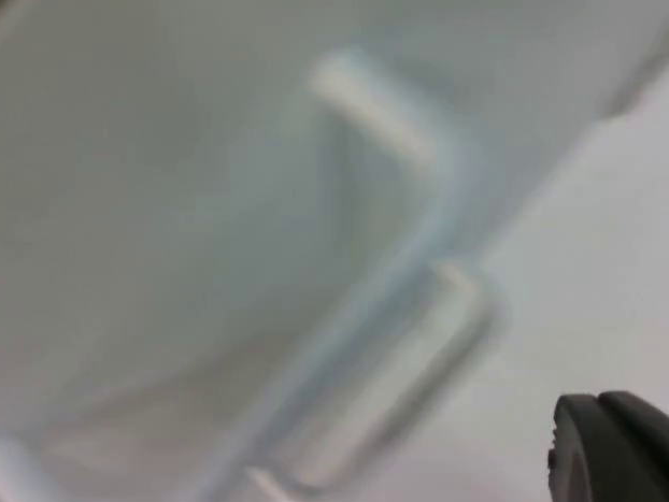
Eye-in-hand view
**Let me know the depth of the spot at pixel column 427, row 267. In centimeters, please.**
Roughly 19 cm.

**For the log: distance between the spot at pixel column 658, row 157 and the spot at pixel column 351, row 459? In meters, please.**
It comes to 0.13 m.

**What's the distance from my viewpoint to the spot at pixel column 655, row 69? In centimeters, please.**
The camera is 21 cm from the spot at pixel column 655, row 69.

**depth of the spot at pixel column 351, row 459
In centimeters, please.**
The camera is 20 cm from the spot at pixel column 351, row 459.

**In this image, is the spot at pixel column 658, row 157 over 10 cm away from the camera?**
yes

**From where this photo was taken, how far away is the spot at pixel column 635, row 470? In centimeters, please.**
Roughly 9 cm from the viewpoint.

